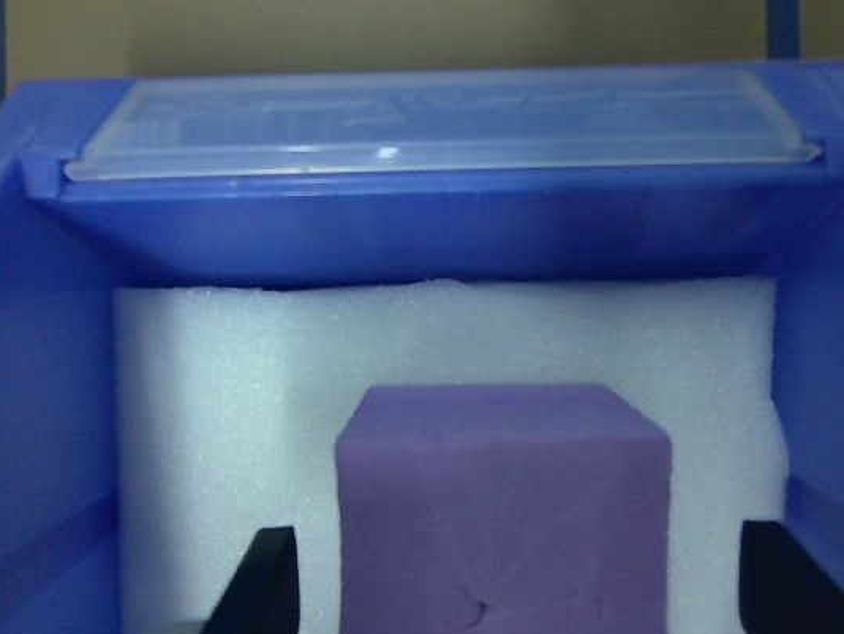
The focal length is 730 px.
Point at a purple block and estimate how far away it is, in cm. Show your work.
Pixel: (506, 508)
Edge pixels: (342, 520), (666, 520)
Size in the image = 666 − 342 = 324 px
Physical size ≈ 5.6 cm
Distance from the camera = focal length × physical size ÷ size in the image = 730 × 5.6 ÷ 324 = 12.6 cm
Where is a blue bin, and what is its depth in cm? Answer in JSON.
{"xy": [787, 171], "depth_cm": 15.1}
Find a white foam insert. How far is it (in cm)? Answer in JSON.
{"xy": [242, 384], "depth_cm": 18.7}
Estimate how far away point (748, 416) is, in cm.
18.7
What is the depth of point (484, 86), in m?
0.169
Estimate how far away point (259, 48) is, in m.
0.217
